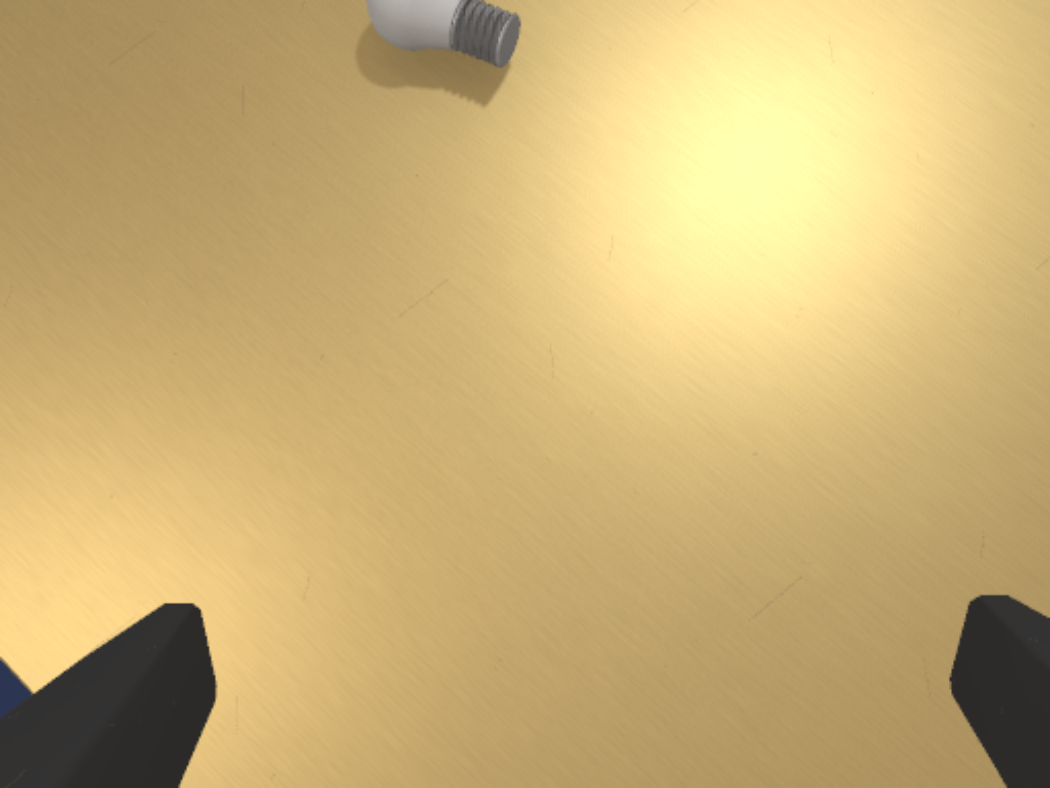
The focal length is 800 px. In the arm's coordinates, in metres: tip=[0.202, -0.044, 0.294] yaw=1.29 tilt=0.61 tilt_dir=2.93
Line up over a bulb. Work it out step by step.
Bulb: pixel (448, 27)
Going straight down, the gripper lands at: (573, 579)
Gap right in the picture ≈ -0.054 m
Gap up in the picture ≈ 0.256 m
Picture right, in the arm's axes = (cos(yaw), sin(yaw)) = (cos(1.29), sin(1.29)) = (0.277, 0.961)
Picture up, in the arm's axes = (-sin(yaw), cos(yaw)) = (-0.961, 0.277)
Move = gap right × picture right + gap up × picture up = -0.054 × (0.277, 0.961) + 0.256 × (-0.961, 0.277) = (-0.261, 0.019) m
Target = tip + move = (0.202, -0.044) + (-0.261, 0.019) = (-0.059, -0.025) m
Length of the move = √((-0.261)² + 0.019²) = 0.262 m
Already lined up (within 0.02 m)? 0.262 ≥ 0.02, so no
